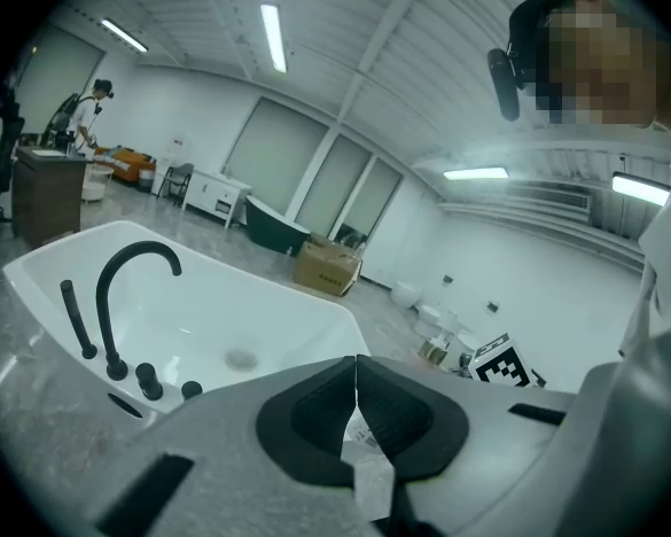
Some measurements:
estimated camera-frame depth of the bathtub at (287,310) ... 1.0 m
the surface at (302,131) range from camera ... 3.1 m
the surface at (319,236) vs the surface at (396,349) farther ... The surface at (319,236)
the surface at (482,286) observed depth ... 2.5 m
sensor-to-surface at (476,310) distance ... 2.5 m
